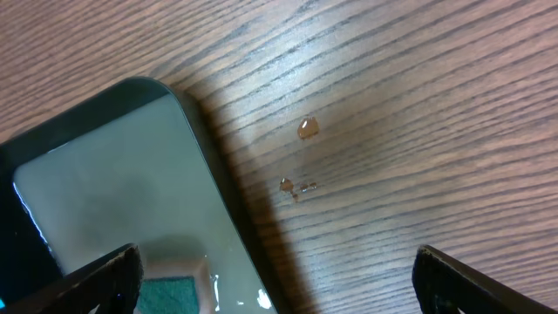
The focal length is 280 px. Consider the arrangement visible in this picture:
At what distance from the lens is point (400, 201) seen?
0.186 metres

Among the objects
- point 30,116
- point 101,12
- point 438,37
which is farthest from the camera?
point 30,116

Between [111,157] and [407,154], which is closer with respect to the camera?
[407,154]

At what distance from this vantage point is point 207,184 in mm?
200

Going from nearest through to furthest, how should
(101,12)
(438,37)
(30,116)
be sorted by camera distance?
(438,37) → (101,12) → (30,116)

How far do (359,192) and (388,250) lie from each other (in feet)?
0.155

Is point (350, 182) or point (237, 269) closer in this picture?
point (350, 182)

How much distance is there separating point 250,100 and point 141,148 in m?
0.086

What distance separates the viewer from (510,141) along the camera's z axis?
0.168 m

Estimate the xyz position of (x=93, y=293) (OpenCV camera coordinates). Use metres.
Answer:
(-0.046, 0.035, 0.071)

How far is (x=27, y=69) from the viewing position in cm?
20.2

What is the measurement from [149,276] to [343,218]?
155mm

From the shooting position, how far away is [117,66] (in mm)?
192

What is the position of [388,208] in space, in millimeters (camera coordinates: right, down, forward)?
(75, 35, 188)

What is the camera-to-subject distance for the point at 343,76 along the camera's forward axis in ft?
0.570

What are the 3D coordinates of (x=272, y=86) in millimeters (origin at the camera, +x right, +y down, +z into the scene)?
(-3, -44, 181)

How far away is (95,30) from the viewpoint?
18.9cm

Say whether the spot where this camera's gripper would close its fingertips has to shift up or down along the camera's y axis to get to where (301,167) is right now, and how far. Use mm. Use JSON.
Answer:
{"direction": "up", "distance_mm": 27}

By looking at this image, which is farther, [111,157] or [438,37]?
[111,157]

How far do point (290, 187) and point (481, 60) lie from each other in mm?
137

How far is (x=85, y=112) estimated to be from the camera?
172 mm

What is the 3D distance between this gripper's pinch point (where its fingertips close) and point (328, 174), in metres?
0.102

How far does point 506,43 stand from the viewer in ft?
0.517

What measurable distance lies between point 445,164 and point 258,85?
12.9 centimetres

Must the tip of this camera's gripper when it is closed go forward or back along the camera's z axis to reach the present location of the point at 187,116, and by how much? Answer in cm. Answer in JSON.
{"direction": "forward", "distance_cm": 5.7}

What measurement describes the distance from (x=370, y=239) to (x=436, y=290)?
115 mm

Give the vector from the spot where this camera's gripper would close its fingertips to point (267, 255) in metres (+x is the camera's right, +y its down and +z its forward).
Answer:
(-0.007, 0.038, 0.112)
